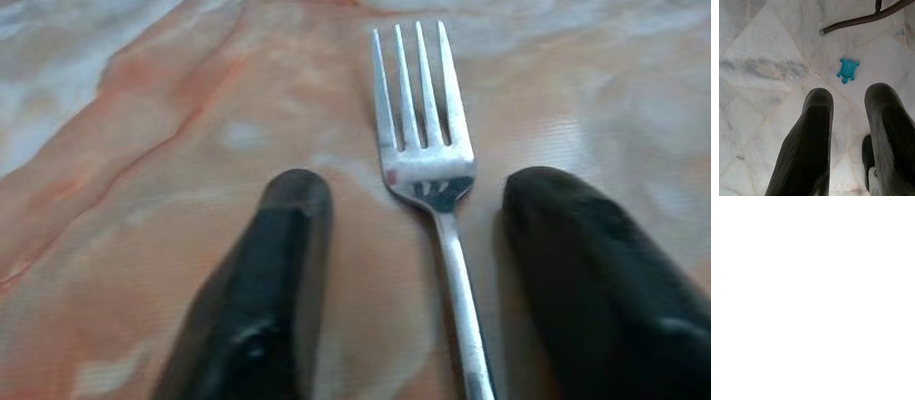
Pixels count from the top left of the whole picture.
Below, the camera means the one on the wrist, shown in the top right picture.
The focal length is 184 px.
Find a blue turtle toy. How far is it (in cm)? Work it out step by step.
Pixel: (847, 69)
Endpoints: (842, 82), (850, 59)
Size in the image = sqrt((850 - 842)^2 + (82 - 59)^2) = 24 px
True size: about 8.7 cm
Distance from the camera = focal length * true size / size in the image = 184 * 8.7 / 24 = 66.7 cm
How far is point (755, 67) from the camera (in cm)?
66.7
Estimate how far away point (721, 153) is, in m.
0.645
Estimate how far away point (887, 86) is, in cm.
9.4
